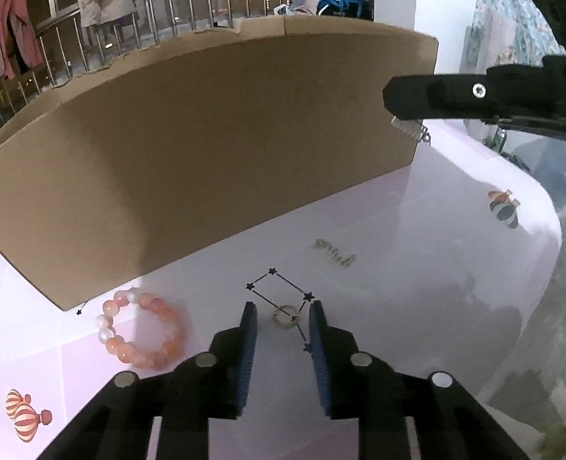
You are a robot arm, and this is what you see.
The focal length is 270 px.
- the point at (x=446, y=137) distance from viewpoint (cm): 25.1
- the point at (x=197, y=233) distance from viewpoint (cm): 15.1
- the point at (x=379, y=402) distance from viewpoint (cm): 5.6
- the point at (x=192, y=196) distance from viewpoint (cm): 13.2
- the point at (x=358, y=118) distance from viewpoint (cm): 14.8
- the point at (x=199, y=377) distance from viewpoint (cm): 6.8
